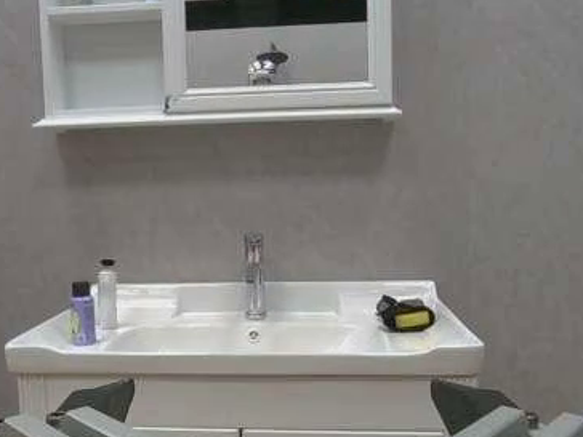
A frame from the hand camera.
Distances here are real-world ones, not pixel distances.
<question>distance between pixel (402, 72) and pixel (449, 231)?</question>
<answer>Approx. 0.37 m</answer>
<question>From the camera, how far is pixel (143, 212)?</question>
<answer>Approx. 1.46 m</answer>
<question>Distance, pixel (538, 34) to pixel (143, 212)?</question>
<answer>Approx. 0.97 m</answer>
